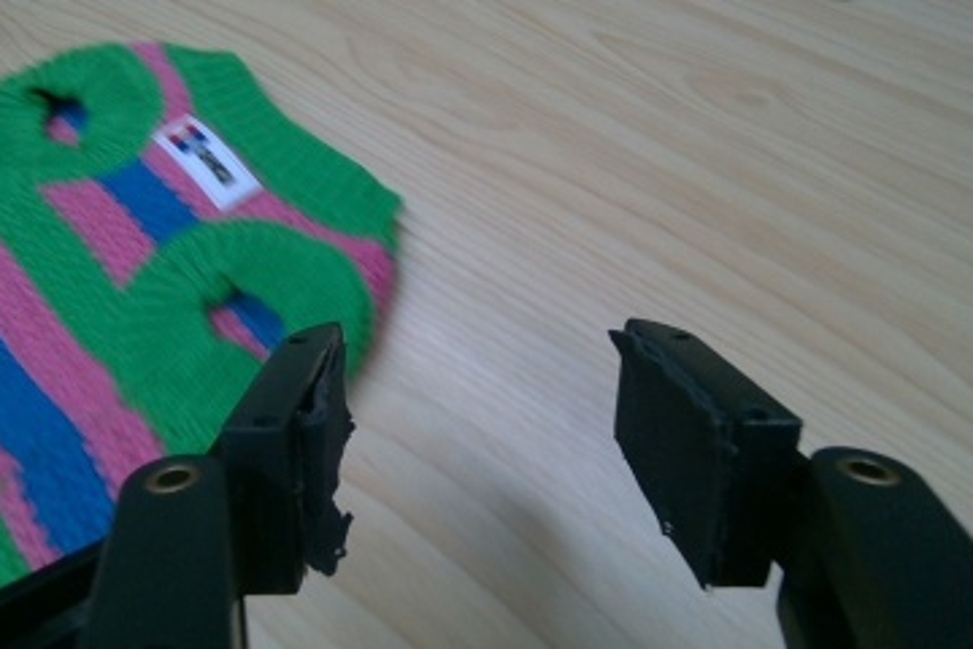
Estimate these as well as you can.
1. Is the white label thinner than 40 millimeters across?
Yes
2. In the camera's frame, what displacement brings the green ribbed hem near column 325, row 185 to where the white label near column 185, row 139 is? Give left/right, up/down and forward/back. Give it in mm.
Left by 47 millimeters, up by 17 millimeters, forward by 8 millimeters
